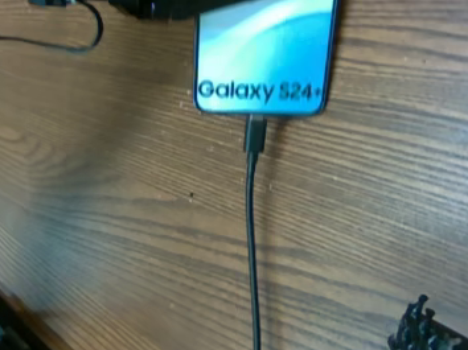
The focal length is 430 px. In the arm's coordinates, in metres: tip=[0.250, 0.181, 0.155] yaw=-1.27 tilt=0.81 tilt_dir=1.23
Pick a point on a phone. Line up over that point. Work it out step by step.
Phone: pixel (265, 38)
Going straight down, the gripper lands at: (397, 249)
Error right in the picture ≈ -0.056 m
Error up in the picture ≈ 0.113 m
Picture right, in the arm's axes = (cos(yaw), sin(yaw)) = (cos(-1.27), sin(-1.27)) = (0.296, -0.955)
Picture up, in the arm's axes = (-sin(yaw), cos(yaw)) = (0.955, 0.296)
Move = error right × picture right + error up × picture up = -0.056 × (0.296, -0.955) + 0.113 × (0.955, 0.296) = (0.091, 0.087) m
Target = tip + move = (0.250, 0.181) + (0.091, 0.087) = (0.341, 0.268) m
Length of the move = √(0.091² + 0.087²) = 0.126 m
Lined up already (within 0.02 m)? 0.126 ≥ 0.02, so no
